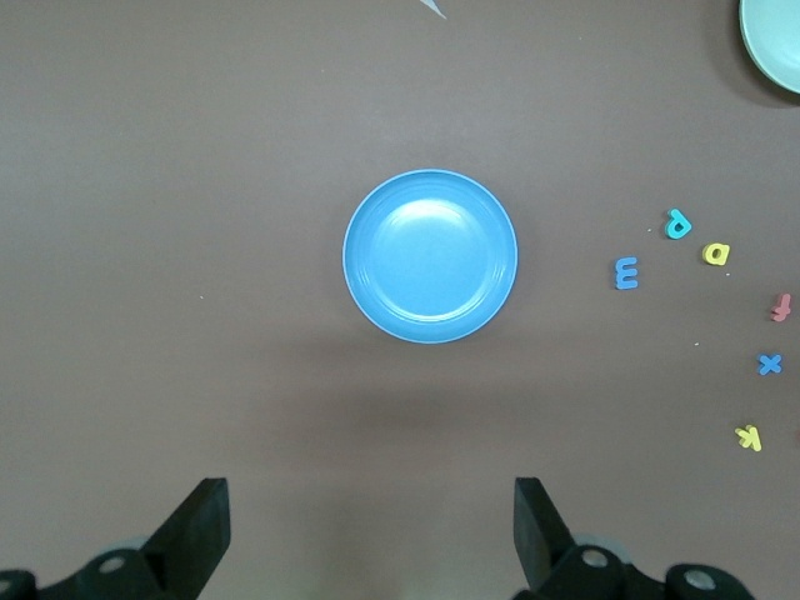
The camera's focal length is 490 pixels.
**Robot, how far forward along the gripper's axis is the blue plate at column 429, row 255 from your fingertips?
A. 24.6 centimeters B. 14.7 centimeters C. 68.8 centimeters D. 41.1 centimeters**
D.

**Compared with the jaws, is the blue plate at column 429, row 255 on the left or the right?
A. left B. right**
B.

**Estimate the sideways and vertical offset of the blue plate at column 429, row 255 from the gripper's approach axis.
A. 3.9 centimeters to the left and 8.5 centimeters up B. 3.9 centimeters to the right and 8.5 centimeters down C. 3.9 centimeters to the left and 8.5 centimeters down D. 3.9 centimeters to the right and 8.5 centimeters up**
D.

